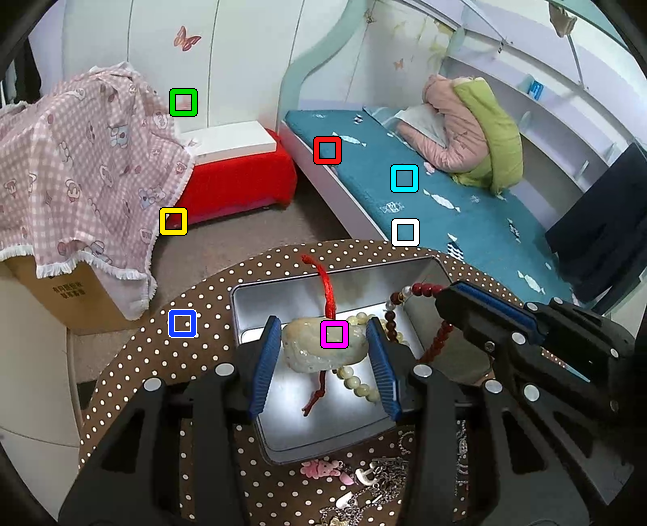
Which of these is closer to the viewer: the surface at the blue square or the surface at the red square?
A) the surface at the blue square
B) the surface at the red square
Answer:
A
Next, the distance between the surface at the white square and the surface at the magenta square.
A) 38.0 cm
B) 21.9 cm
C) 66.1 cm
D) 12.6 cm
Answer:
C
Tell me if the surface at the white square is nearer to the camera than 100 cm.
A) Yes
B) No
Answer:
A
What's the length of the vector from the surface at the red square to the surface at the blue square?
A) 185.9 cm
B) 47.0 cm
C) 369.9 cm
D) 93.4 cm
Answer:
D
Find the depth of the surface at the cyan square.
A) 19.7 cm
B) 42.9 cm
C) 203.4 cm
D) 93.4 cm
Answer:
D
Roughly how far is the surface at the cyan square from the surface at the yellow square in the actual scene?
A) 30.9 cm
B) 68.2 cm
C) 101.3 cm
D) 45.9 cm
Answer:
C
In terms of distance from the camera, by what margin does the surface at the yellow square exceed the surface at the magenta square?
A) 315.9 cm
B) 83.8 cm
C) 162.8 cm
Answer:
B
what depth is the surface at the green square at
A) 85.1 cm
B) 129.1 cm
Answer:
A
